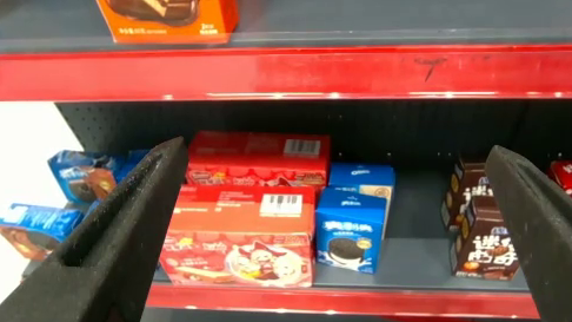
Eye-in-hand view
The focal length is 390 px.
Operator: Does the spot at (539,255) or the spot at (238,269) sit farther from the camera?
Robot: spot at (238,269)
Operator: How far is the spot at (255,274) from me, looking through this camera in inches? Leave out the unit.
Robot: 22.1
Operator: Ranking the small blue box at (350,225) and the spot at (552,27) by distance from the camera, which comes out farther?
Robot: small blue box at (350,225)
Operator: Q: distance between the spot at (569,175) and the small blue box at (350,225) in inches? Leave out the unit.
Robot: 13.3
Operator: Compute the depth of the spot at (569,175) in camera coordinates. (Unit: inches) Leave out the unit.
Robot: 21.6
